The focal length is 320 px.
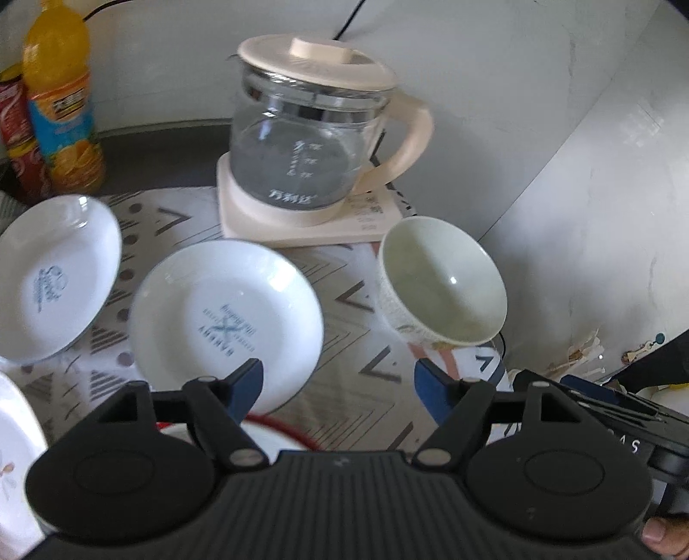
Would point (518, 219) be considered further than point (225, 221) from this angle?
Yes

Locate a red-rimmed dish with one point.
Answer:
(276, 431)

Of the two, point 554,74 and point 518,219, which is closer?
point 554,74

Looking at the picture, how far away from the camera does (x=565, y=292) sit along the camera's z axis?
2.472 feet

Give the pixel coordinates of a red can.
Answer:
(17, 137)

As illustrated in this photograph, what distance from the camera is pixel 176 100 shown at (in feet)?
1.127

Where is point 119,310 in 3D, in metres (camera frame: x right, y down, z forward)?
(-0.225, 0.025, 0.269)

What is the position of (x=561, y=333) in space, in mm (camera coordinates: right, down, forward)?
(655, 139, 774)

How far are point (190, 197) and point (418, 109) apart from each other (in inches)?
11.34

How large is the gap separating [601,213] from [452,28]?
60.7cm

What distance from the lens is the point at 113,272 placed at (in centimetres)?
25.3

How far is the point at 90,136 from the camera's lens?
10.43 inches

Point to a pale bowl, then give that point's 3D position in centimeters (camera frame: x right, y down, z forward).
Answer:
[443, 289], at (13.1, 0.3, 39.1)

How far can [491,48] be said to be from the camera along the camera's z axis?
38.9 cm

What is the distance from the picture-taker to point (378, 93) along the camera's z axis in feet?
0.792

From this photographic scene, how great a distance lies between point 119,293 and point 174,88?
0.912 feet

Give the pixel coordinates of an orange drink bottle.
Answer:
[60,99]

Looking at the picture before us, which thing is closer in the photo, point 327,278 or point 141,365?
point 141,365

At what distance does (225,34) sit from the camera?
287mm

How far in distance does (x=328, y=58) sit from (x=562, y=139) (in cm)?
77.1

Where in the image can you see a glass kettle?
[310, 141]

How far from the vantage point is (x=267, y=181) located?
0.972ft
